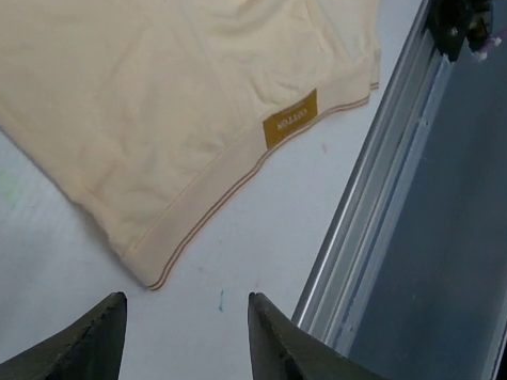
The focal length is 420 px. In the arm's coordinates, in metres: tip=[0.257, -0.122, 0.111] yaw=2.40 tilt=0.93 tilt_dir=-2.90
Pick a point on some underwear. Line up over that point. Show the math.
Underwear: at (148, 88)
Spot straight below the gripper: (86, 258)
Gap right in the picture ≈ 0.039 m
Gap up in the picture ≈ 0.095 m
Picture right, in the arm's axes = (cos(yaw), sin(yaw)) = (cos(2.40), sin(2.40)) = (-0.737, 0.675)
Picture up, in the arm's axes = (-sin(yaw), cos(yaw)) = (-0.675, -0.737)
Move = gap right × picture right + gap up × picture up = 0.039 × (-0.737, 0.675) + 0.095 × (-0.675, -0.737) = (-0.093, -0.044) m
Goal = tip + move = (0.257, -0.122) + (-0.093, -0.044) = (0.164, -0.166) m
Length of the move = √((-0.093)² + (-0.044)²) = 0.103 m
Lined up already (within 0.02 m)? 0.103 ≥ 0.02, so no
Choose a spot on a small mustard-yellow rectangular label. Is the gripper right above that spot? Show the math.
Small mustard-yellow rectangular label: at (288, 121)
Spot straight below the gripper: (86, 258)
Gap right in the picture ≈ 0.163 m
Gap up in the picture ≈ 0.090 m
Picture right, in the arm's axes = (cos(yaw), sin(yaw)) = (cos(2.40), sin(2.40)) = (-0.737, 0.675)
Picture up, in the arm's axes = (-sin(yaw), cos(yaw)) = (-0.675, -0.737)
Move = gap right × picture right + gap up × picture up = 0.163 × (-0.737, 0.675) + 0.090 × (-0.675, -0.737) = (-0.181, 0.044) m
Goal = tip + move = (0.257, -0.122) + (-0.181, 0.044) = (0.076, -0.078) m
Length of the move = √((-0.181)² + 0.044²) = 0.186 m
Lined up (within 0.02 m)? 0.186 ≥ 0.02, so no
